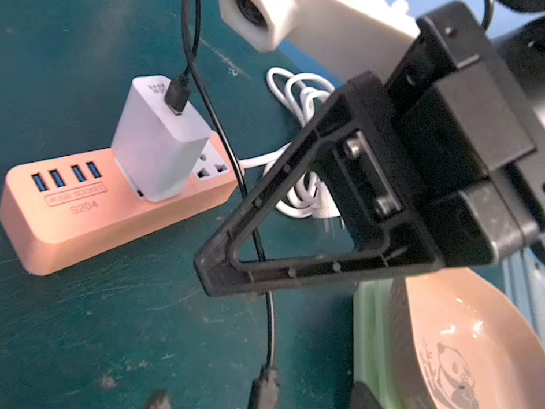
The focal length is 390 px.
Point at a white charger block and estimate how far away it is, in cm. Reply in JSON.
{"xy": [160, 140], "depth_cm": 20.8}
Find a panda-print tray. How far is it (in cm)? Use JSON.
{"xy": [480, 391], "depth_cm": 27.4}
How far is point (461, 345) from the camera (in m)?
0.29
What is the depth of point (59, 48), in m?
0.30
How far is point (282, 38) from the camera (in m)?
0.16
